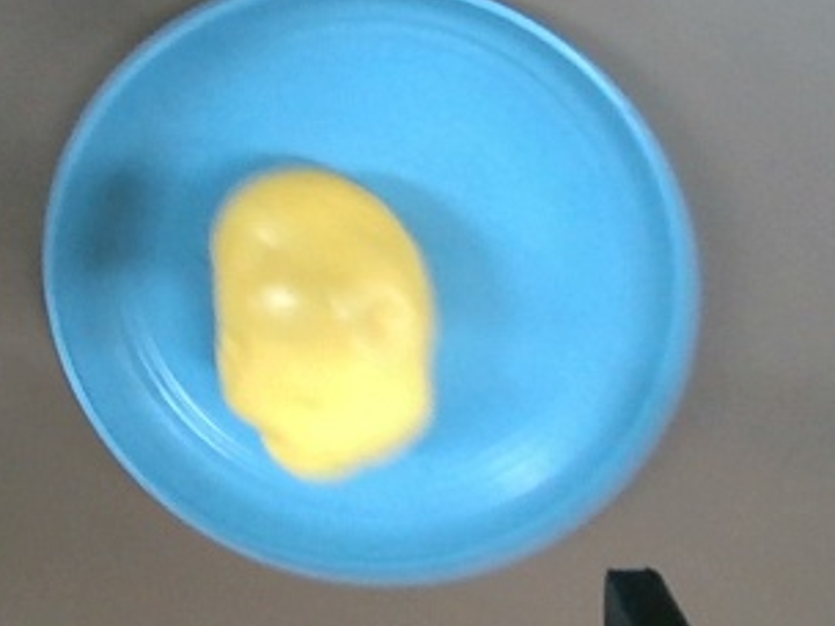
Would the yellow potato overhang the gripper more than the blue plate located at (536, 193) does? No.
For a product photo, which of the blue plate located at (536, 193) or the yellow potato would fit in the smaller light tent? The yellow potato.
